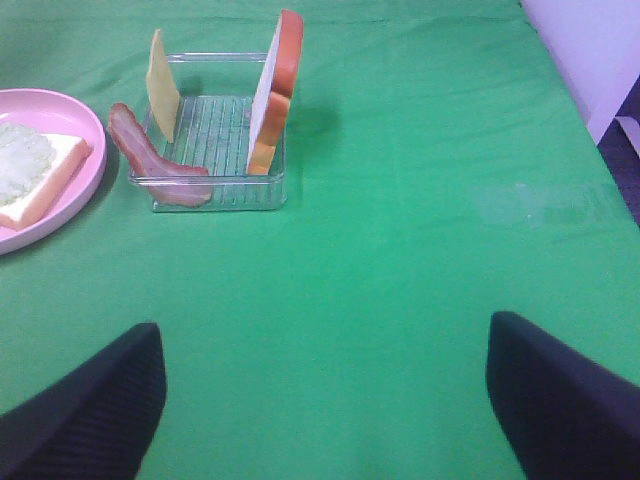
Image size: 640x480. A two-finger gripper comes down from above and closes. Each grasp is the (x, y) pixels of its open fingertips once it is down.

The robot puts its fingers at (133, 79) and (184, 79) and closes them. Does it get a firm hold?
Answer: Yes

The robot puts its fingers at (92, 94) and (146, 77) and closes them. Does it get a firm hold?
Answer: No

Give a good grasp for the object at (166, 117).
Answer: [[133, 80], [185, 79]]

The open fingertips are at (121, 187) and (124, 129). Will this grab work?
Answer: No

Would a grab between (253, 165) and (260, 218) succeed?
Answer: No

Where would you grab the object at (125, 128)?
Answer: [[211, 168], [213, 209]]

